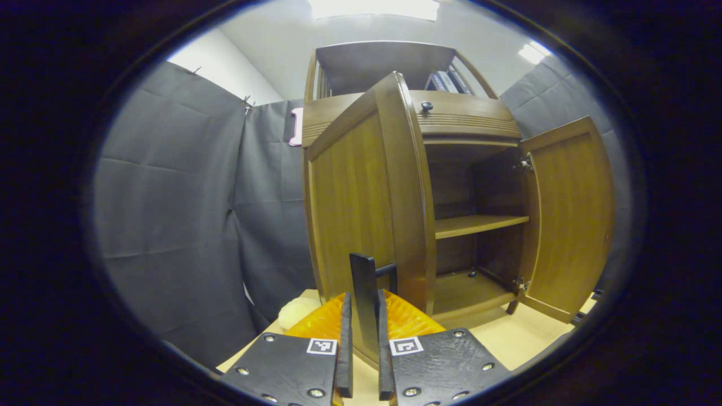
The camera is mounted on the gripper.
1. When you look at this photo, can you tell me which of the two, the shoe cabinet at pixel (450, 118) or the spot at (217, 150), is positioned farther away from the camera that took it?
spot at (217, 150)
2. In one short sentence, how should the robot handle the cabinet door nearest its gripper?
Hold it by its handle and swing it slowly on its hinges.
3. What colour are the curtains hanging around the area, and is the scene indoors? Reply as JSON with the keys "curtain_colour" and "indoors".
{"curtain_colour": "dark grey", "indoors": true}
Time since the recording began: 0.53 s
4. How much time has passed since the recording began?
0.53 seconds
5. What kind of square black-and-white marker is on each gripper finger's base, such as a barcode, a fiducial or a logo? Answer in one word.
Fiducial
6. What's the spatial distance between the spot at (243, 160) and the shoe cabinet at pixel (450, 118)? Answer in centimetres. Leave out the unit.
112.2
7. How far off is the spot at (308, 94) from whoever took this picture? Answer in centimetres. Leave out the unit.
41.2
